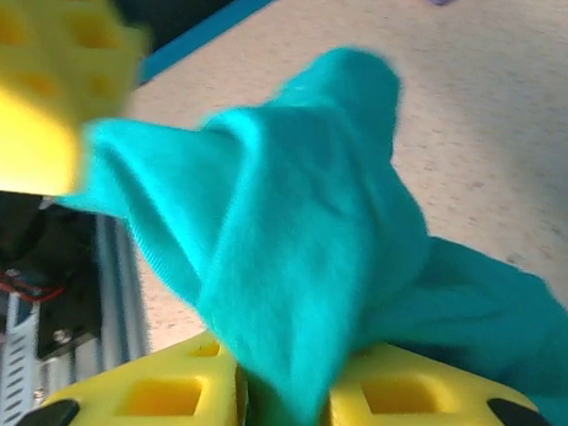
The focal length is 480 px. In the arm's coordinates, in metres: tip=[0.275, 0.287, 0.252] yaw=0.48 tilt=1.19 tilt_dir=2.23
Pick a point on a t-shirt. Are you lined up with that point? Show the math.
T-shirt: pixel (295, 240)
Going straight down, the gripper lands at: (278, 349)
Offset right in the picture ~ 0.014 m
Offset up in the picture ~ 0.006 m
Picture right, in the arm's axes = (cos(yaw), sin(yaw)) = (cos(0.48), sin(0.48)) = (0.887, 0.462)
Picture up, in the arm's axes = (-sin(yaw), cos(yaw)) = (-0.462, 0.887)
Move = offset right * picture right + offset up * picture up = 0.014 * (0.887, 0.462) + 0.006 * (-0.462, 0.887) = (0.010, 0.012) m
New position = tip + move = (0.275, 0.287) + (0.010, 0.012) = (0.285, 0.299) m
Distance to move = sqrt(0.010**2 + 0.012**2) = 0.016 m
Lined up (within 0.02 m)? 0.016 < 0.02, so yes
